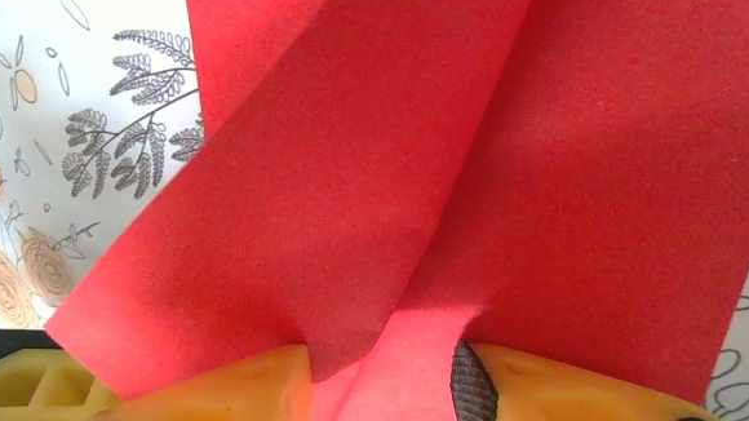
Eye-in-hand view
What is the lateral distance, with direction, from the gripper tips to the paper at (483, 96)?
=> 1.3 cm right.
In this camera frame, is the paper at (483, 96) above or below where the gripper is pointing, i.e. should it move up or down?
=> Up.
